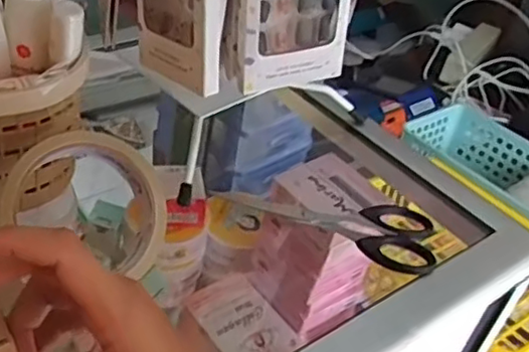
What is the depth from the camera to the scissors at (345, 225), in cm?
45.8
